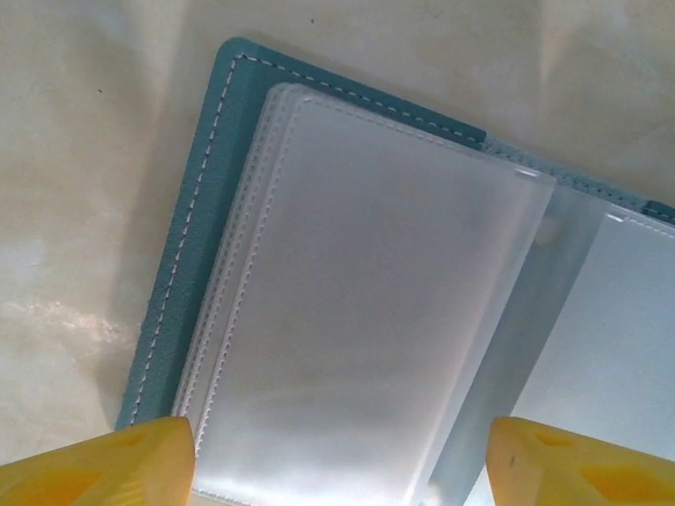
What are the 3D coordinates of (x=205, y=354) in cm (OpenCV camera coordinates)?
(-3.0, 2.3, 10.1)

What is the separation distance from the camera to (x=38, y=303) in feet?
0.340

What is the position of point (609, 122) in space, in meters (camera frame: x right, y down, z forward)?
(0.064, -0.031, 0.107)

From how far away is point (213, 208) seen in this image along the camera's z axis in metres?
0.097

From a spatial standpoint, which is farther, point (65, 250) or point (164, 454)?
point (65, 250)

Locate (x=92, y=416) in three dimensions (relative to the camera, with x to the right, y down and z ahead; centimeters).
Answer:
(-6.0, 4.0, 11.0)

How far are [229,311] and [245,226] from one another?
0.062 feet

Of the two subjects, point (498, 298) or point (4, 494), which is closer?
point (4, 494)

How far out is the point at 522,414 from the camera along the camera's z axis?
109 millimetres

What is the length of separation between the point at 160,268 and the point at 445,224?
63mm

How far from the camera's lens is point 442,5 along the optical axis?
0.099m

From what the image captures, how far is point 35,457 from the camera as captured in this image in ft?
0.231

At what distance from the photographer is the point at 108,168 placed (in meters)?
0.099

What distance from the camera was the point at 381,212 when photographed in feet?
0.316

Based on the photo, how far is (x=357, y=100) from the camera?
0.095m

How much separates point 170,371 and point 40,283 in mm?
36

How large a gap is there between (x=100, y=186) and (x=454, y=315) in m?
0.083

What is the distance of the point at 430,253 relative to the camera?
9.9cm

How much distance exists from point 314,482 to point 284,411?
20 millimetres

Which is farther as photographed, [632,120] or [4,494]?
[632,120]
